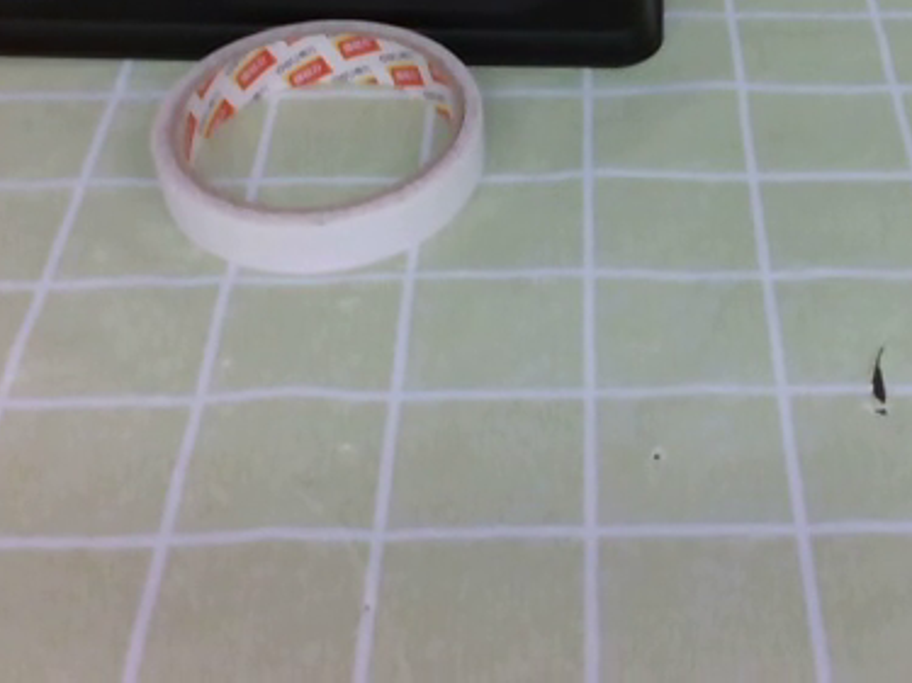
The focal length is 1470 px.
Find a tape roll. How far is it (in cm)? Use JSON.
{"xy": [331, 239], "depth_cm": 37.0}
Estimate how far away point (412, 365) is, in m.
0.351
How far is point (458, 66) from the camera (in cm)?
41.8
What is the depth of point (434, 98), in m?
0.424
